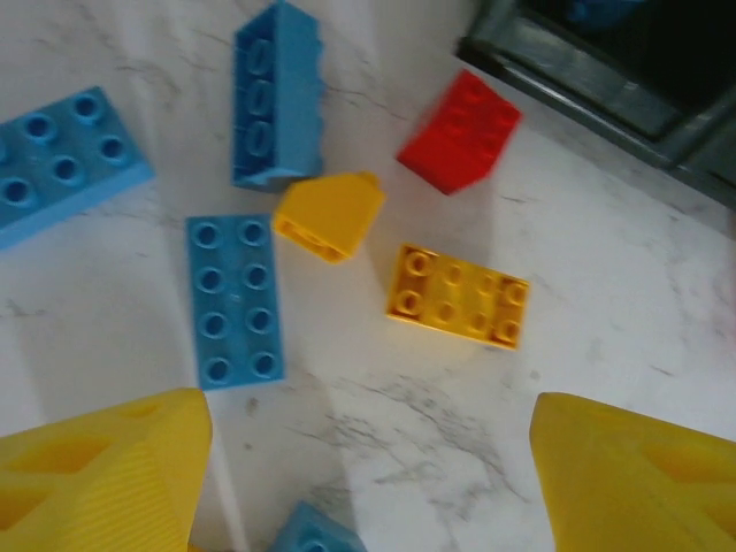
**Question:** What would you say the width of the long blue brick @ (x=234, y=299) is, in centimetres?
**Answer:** 3.0 cm, roughly.

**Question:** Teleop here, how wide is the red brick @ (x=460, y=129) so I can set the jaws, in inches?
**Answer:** 1.3 in

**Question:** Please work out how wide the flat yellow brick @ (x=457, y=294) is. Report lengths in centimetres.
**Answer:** Looks like 3.1 cm.

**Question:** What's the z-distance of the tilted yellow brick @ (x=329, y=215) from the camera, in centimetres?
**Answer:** It's 16.4 cm away.

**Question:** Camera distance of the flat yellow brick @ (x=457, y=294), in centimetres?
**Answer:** The depth is 19.0 cm.

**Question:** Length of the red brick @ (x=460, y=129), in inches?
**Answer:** Somewhere around 1.9 in.

